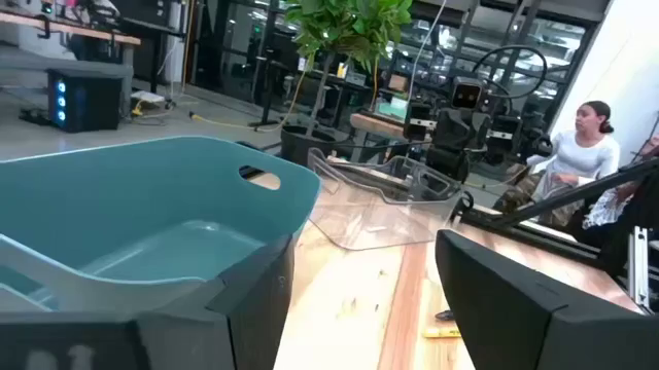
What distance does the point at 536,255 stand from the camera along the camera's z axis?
64.3 centimetres

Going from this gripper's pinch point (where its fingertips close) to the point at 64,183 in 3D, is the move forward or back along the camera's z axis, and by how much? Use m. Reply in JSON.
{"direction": "forward", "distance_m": 0.173}

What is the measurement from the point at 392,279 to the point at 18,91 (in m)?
3.47

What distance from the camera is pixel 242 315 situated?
0.06 metres

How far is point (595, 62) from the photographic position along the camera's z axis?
301.4cm

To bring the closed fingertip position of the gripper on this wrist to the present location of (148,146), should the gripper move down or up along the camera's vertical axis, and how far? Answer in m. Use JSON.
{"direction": "up", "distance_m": 0.064}

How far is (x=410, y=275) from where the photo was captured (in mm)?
453

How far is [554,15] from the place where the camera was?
314.2 cm

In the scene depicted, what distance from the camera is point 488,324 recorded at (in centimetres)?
7.6

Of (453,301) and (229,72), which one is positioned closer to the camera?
(453,301)

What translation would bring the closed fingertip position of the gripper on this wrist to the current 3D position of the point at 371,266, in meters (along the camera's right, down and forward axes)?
(0.042, 0.087, 0.339)

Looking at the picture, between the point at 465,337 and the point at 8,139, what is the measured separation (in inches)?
114.71

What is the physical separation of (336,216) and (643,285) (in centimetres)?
54.8

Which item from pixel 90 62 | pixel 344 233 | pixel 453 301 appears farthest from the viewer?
pixel 90 62

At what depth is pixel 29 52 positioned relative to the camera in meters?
2.44

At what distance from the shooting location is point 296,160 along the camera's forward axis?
69.6 cm

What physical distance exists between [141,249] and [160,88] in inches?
147.74

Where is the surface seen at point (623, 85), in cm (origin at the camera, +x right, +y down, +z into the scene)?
(257.6, -90.8, 291.9)

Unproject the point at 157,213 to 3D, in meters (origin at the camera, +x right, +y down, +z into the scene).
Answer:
(-0.205, 0.029, 0.388)

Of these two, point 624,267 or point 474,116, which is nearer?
point 474,116

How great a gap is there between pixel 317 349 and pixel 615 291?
0.59m

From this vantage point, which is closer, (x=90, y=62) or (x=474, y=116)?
(x=474, y=116)

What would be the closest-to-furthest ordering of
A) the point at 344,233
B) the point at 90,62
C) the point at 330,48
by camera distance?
1. the point at 344,233
2. the point at 330,48
3. the point at 90,62

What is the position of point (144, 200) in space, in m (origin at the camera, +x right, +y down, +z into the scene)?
(-0.209, 0.014, 0.369)

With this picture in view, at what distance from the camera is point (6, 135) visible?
213.0cm

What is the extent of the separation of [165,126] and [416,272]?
3179mm

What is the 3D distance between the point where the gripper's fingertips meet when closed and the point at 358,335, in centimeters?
25.1
